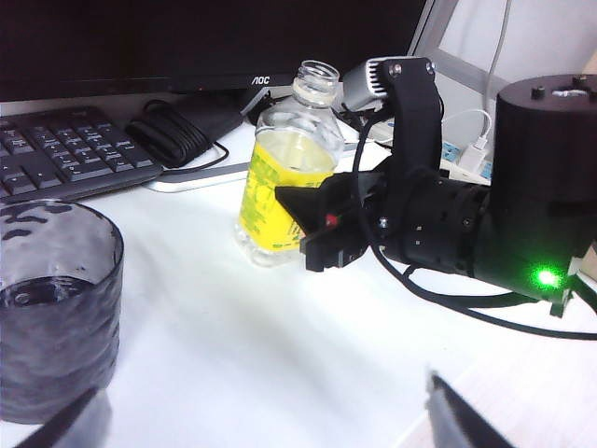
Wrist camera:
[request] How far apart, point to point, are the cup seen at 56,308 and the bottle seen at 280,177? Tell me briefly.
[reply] Roughly 173 mm in a straight line.
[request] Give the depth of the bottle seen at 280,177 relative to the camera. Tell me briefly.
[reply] Somewhere near 311 mm.
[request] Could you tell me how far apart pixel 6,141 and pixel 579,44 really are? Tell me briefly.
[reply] approx 756 mm
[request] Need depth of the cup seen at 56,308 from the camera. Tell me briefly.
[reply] 177 mm, roughly.
